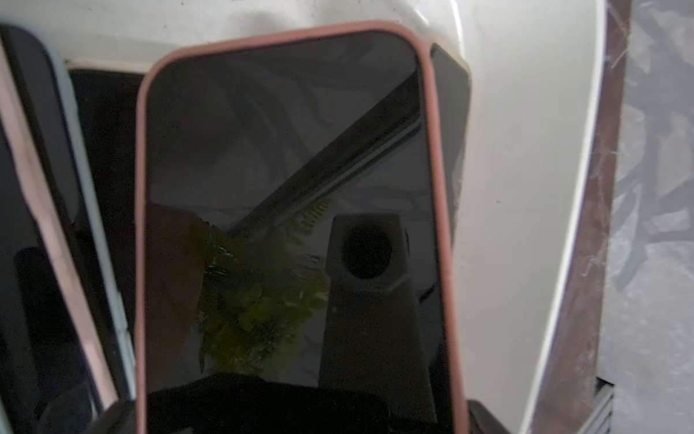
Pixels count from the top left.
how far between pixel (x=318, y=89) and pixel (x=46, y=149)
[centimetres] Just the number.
7.9

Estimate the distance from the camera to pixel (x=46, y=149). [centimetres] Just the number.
9.9

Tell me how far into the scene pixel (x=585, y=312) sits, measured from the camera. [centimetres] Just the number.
51.7

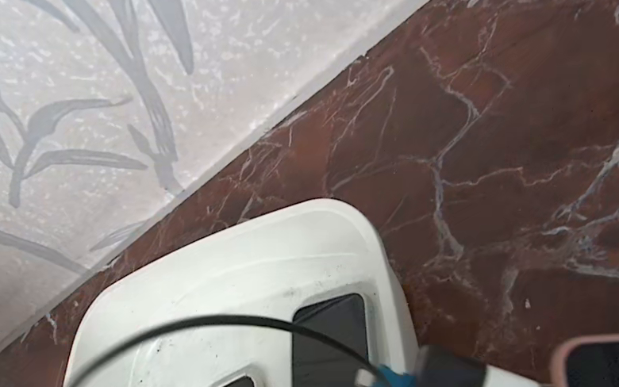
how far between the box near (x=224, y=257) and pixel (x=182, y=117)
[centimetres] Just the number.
20.2

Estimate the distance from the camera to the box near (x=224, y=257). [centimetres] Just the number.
45.5

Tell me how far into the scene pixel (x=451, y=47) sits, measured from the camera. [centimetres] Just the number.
47.6

